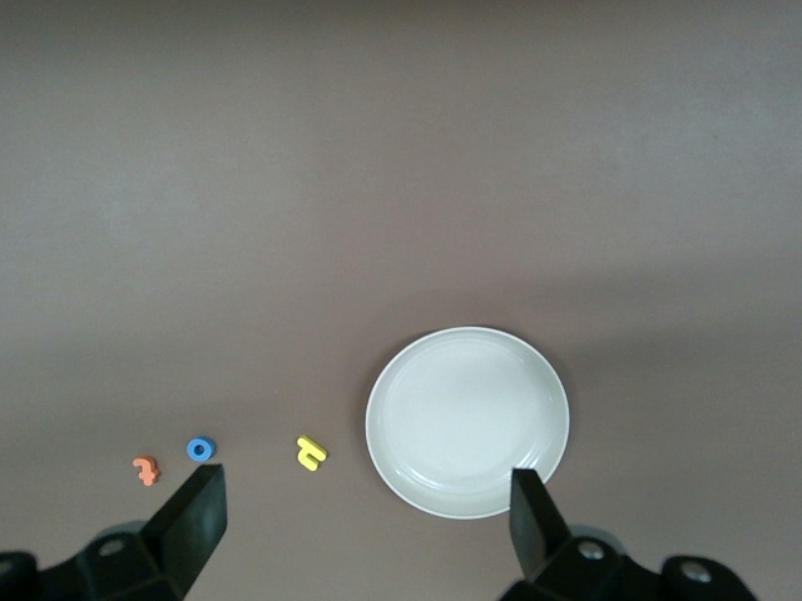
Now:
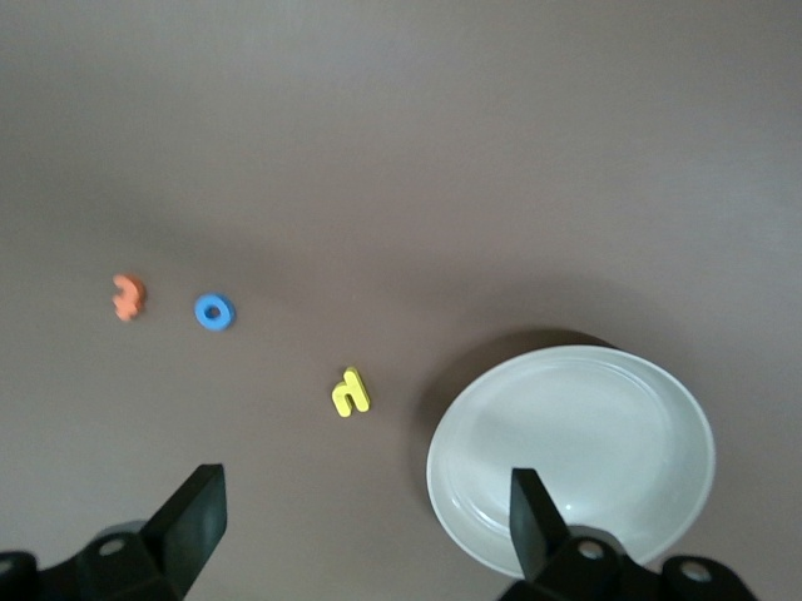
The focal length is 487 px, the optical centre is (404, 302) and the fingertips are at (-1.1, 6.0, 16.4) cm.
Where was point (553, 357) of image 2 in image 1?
[426, 343]
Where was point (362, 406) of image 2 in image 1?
[321, 457]
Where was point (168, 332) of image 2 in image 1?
[181, 478]
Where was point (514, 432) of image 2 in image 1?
[424, 402]
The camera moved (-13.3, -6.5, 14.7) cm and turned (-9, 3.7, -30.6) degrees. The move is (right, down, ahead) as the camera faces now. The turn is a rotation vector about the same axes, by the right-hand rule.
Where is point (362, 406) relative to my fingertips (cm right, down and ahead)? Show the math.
Match in image 1: (321, 457)
Lens distortion: small
With the camera's turn undone = (321, 457) rotated by (9, -3.7, 30.6) degrees = (245, 311)
Disparity in x = 245 − 362 = -117 px
Pixels from centre = 245 − 404 = -159 px
Depth = (focal length × move right − pixels from centre × move ahead) / disparity = (487 × (-13.3) − (-159) × 14.7) / (-117) = (-6477.1 − (-2337.3)) / (-117) = -4139.8 / (-117) = 35.4 cm
Right of the camera = (x − centre x) × depth / focal length = (362 − 404) × 35.4 / 487 = -3.1 cm
Down from the camera = (y − centre y) × depth / focal length = (406 − 302) × 35.4 / 487 = 7.6 cm
Offset = (right, down, depth) − fingertips = (-3.1, 7.6, 35.4) − (-1.1, 6.0, 16.4) = (-2.0, 1.6, 19.0) cm
Between the fingers? no
